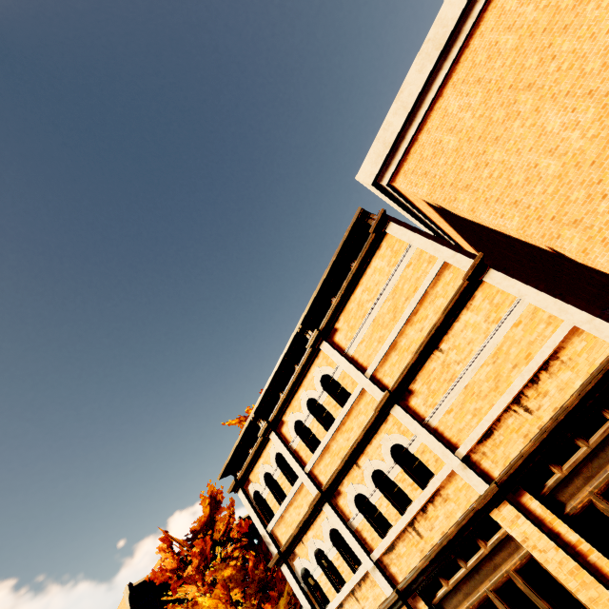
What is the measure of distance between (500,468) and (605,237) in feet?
16.7

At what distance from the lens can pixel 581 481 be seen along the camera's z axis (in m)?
5.89

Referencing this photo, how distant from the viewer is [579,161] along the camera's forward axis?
610 cm

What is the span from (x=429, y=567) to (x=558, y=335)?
6.16 meters

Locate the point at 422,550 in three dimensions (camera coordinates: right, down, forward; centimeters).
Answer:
(288, 603, 746)

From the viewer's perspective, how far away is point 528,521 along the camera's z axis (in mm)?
6082

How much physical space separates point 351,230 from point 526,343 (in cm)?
513

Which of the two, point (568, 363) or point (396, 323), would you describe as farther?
point (396, 323)

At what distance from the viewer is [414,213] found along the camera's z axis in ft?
36.9

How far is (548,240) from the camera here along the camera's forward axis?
249 inches

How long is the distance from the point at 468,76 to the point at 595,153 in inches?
138

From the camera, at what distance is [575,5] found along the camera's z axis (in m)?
6.30

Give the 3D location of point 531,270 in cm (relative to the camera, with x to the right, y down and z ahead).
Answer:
(840, -125, 1127)

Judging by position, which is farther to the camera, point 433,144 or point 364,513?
point 364,513

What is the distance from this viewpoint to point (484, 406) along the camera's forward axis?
6820mm

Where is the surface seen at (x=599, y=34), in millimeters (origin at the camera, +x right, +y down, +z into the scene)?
(5845, -5336, 6023)

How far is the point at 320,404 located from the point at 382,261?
4.95 metres

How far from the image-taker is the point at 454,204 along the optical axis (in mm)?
7543

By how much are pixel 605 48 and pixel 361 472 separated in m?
11.0

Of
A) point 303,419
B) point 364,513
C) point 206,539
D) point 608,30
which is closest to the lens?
point 608,30

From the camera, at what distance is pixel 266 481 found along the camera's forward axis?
11.1 metres

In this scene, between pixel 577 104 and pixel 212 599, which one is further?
pixel 212 599

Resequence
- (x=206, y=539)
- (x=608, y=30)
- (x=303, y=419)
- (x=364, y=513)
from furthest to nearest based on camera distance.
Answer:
(x=206, y=539) → (x=303, y=419) → (x=364, y=513) → (x=608, y=30)
